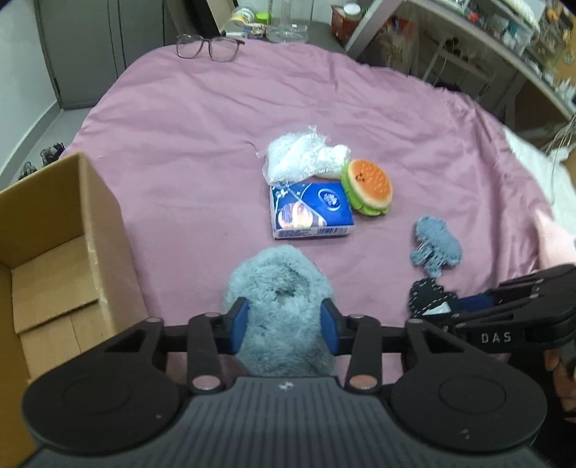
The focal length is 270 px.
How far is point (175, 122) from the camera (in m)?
0.306
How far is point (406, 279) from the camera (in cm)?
23.6
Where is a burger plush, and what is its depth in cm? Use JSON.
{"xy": [367, 184], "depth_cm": 24.8}
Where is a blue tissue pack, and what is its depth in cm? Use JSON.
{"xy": [313, 208], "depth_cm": 24.0}
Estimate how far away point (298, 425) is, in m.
0.046
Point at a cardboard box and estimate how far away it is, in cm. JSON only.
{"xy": [71, 291], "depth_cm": 17.8}
